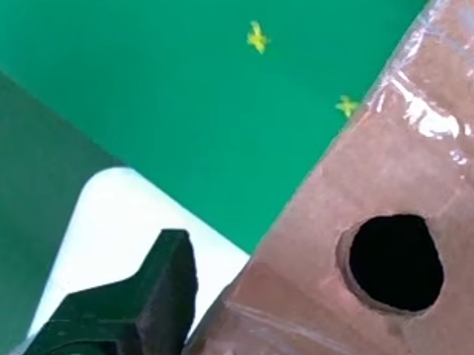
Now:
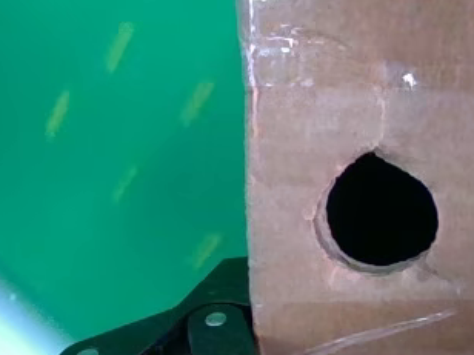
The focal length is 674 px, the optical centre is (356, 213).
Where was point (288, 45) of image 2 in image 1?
moved
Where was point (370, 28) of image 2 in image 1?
moved
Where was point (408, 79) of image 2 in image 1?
moved
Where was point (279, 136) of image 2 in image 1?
moved
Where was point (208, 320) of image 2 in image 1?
on the gripper
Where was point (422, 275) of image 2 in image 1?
moved
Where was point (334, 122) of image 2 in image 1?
moved
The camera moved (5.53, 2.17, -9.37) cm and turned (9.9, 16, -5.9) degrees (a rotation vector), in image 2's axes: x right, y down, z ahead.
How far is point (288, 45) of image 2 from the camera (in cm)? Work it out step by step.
Same point in image 1: it moved, so can't triangulate
Estimated depth ≈ 9.7 cm
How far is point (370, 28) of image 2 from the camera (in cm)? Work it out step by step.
Same point in image 1: it moved, so can't triangulate
Estimated depth ≈ 9.6 cm
